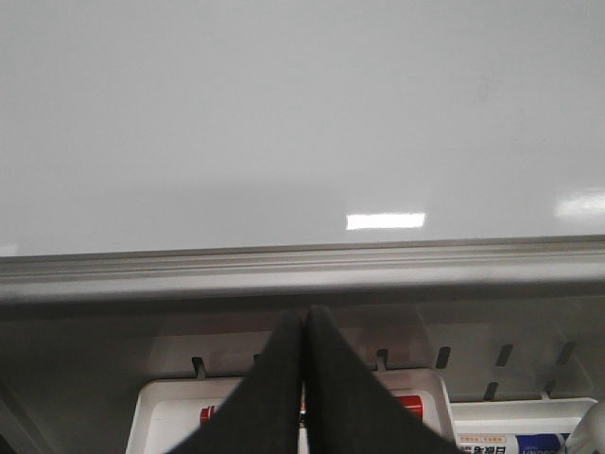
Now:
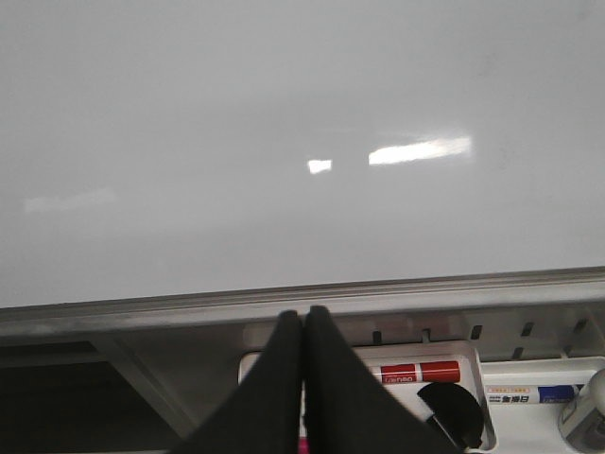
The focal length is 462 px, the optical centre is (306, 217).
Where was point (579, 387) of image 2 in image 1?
[565, 436]
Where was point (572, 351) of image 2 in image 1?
[553, 391]
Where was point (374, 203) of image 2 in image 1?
[323, 139]
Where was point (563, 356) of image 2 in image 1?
[544, 396]
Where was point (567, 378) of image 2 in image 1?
[549, 426]
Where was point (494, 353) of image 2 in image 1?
[463, 392]
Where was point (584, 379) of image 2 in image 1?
[569, 428]
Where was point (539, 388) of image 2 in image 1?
[517, 437]
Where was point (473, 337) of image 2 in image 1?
[438, 365]
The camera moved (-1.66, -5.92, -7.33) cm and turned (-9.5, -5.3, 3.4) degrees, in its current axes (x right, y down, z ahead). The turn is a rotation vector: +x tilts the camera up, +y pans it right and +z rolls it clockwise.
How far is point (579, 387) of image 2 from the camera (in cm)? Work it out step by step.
Match in image 1: (565, 436)
Lens distortion: small
Without the rotation = (565, 436) rotated by (9.5, 5.3, -3.4) degrees = (617, 341)
Shift in y = 341 - 387 = -46 px
Pixels from centre = 341 - 217 = 124 px
Depth = (focal length * move down - pixels from centre * move ahead) / shift = (462 * (-5.92) - 124 * (-7.33)) / (-46) = (-2735.04 - (-908.92)) / (-46) = -1826.12 / (-46) = 39.7 cm
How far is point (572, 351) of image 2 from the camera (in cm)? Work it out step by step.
Match in image 1: (553, 391)
Lens distortion: small
Without the rotation = (553, 391) rotated by (9.5, 5.3, -3.4) degrees = (606, 299)
Shift in y = 299 - 351 = -52 px
Pixels from centre = 299 - 217 = 82 px
Depth = (focal length * move down - pixels from centre * move ahead) / shift = (462 * (-5.92) - 82 * (-7.33)) / (-52) = (-2735.04 - (-601.06)) / (-52) = -2133.98 / (-52) = 41.0 cm
